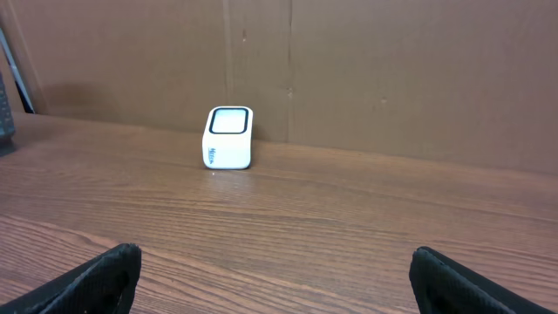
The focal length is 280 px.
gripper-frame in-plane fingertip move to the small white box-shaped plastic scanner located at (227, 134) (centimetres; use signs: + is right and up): (-9.2, -11.1)
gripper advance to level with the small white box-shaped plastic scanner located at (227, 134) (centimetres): 42.1
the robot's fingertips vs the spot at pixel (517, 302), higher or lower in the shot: higher
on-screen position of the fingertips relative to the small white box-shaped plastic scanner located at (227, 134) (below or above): below
